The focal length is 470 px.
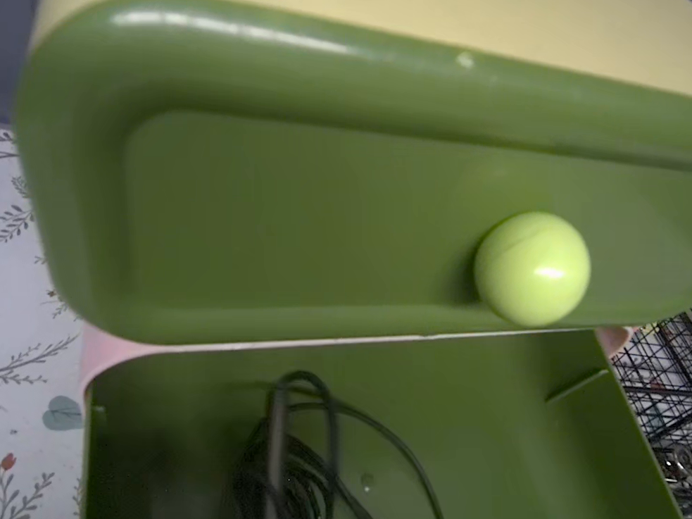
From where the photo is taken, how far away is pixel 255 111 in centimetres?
7.4

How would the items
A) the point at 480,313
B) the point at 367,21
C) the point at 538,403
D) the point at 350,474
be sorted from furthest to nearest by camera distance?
the point at 538,403 > the point at 350,474 > the point at 480,313 > the point at 367,21

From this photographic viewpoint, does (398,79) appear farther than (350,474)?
No

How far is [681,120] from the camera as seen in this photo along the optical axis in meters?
0.104

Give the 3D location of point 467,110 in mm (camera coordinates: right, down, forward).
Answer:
(20, -23, 83)

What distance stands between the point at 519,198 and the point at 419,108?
36mm

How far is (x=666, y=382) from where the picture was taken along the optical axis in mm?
397

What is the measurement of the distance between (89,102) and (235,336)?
0.198 feet

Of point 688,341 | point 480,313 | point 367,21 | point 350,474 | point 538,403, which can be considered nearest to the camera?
point 367,21

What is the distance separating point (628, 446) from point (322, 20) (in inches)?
7.48

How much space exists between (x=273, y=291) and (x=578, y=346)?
15.7cm

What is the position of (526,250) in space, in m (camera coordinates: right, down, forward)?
(0.039, -0.001, 0.105)

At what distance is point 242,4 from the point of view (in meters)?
0.068

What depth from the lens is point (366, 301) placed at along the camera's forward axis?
0.379 ft

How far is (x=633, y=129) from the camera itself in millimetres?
99

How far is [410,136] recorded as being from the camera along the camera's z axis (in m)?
0.084

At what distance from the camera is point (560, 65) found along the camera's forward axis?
8.9 centimetres

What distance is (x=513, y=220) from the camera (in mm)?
107

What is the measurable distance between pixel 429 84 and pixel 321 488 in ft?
0.448

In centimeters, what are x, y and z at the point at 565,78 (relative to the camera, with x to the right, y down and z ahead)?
(3.8, -2.9, 8.9)

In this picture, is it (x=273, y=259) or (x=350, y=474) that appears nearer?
(x=273, y=259)

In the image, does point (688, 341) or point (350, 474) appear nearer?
point (350, 474)

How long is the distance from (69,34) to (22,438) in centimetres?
23.2
